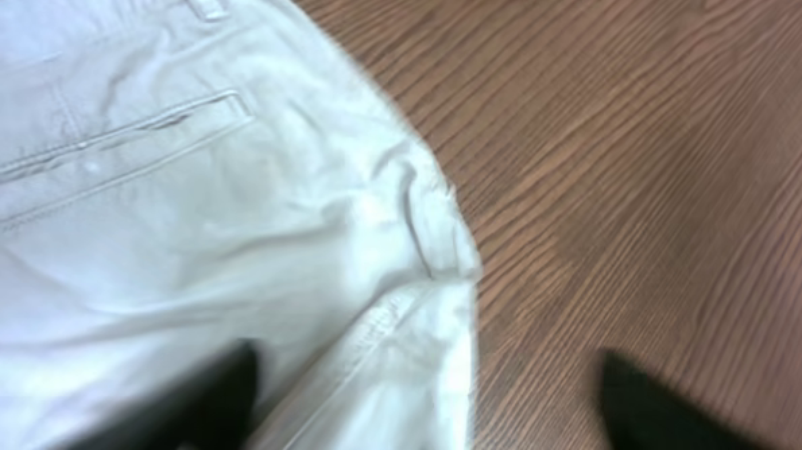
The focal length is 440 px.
**Question:** How far ahead along the tool axis is the stitched pocket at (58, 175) from the TCP in cm?
**Answer:** 11.3

**Question:** left or right to line up w/ the stitched pocket?
**Answer:** left

